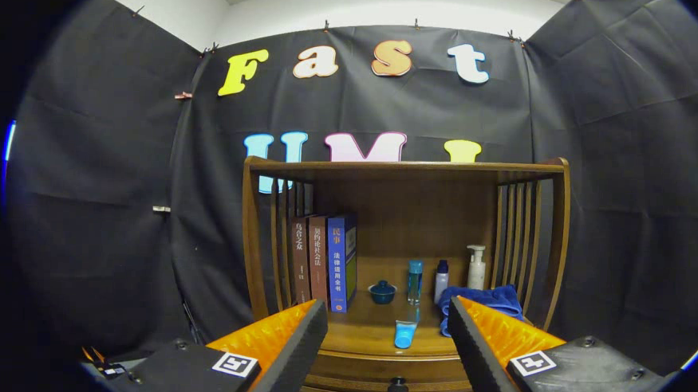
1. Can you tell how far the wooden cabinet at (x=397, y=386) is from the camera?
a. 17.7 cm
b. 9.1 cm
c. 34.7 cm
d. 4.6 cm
c
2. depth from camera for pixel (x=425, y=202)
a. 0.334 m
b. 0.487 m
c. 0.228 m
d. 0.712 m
d
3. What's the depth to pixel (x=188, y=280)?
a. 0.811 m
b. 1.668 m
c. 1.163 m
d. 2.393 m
c
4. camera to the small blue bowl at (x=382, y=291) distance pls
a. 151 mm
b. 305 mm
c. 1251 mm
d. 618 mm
d
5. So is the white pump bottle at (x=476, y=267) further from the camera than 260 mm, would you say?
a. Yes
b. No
a
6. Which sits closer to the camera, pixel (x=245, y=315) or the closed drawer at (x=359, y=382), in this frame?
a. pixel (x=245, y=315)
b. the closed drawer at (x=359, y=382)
b
